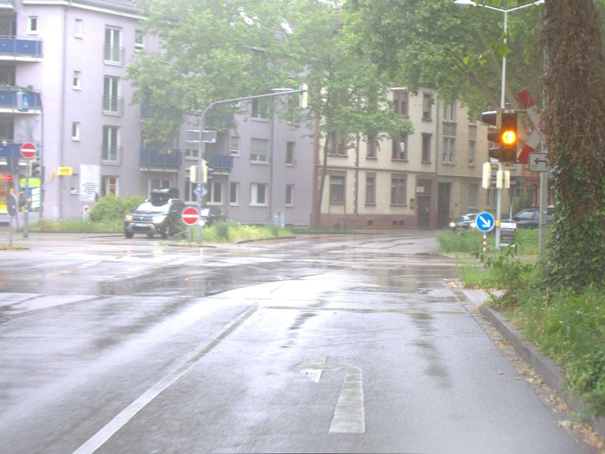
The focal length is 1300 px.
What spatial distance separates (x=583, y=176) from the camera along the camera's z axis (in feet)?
57.2

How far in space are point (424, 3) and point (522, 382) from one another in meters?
43.0

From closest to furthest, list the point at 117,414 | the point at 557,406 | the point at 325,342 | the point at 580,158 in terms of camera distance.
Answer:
the point at 117,414, the point at 557,406, the point at 325,342, the point at 580,158

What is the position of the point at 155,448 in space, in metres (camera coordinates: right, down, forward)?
(-0.94, 1.40, 8.24)

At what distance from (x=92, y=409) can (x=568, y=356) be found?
379 centimetres

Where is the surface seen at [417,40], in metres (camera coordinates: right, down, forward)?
(4.34, -7.00, 48.83)

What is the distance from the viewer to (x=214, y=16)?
66989mm

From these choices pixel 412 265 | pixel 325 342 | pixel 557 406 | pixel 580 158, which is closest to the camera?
pixel 557 406

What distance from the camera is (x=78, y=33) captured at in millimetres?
69093

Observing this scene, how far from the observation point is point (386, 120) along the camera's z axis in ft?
255

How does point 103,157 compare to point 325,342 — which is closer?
point 325,342

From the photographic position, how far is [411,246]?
42.4m

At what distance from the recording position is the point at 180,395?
1041 centimetres

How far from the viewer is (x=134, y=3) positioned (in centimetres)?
7272

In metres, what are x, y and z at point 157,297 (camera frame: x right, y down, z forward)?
(-5.04, 2.41, 45.01)

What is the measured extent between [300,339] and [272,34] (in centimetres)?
5747

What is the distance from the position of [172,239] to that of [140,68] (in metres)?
23.8

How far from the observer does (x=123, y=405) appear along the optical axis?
32.8ft

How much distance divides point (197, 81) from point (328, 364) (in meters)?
55.8

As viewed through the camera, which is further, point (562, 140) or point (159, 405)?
point (562, 140)

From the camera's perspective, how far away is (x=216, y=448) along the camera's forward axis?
27.1ft

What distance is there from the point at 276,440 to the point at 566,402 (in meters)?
2.90

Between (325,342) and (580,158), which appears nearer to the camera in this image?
(325,342)
